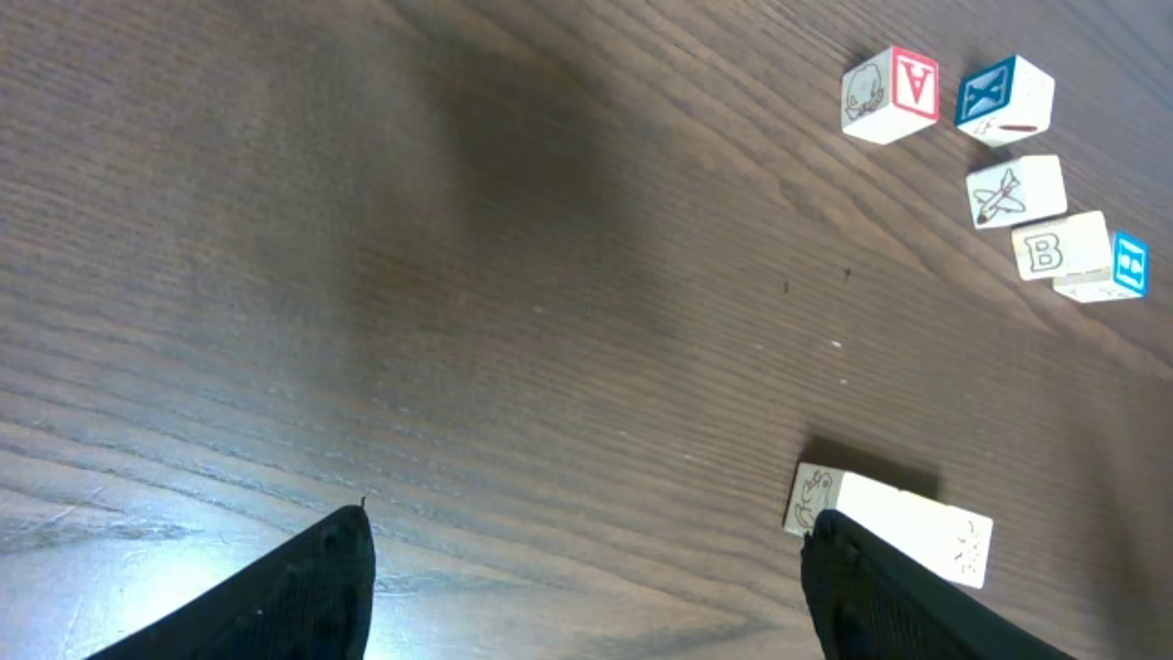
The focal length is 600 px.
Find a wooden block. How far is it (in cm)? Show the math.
Position in the image: (1016, 189)
Endpoints: (1009, 161), (1022, 220)
Span in the image = √((1022 − 1009)² + (220 − 161)²) = 60 px
Physical span ≈ 3.1 cm
Depth = focal length × physical span / span in the image = 600 × 3.1 / 60 = 31.0 cm
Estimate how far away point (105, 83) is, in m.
0.179
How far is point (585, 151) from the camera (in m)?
0.237
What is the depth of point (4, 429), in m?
0.165
